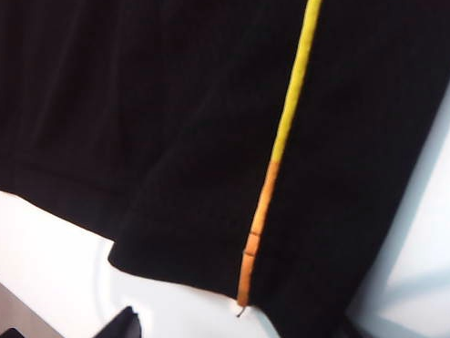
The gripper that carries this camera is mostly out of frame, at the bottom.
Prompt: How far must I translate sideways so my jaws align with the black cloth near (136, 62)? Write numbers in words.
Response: left: four centimetres

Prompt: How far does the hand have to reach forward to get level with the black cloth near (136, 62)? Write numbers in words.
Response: seven centimetres

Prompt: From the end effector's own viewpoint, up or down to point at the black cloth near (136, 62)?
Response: up

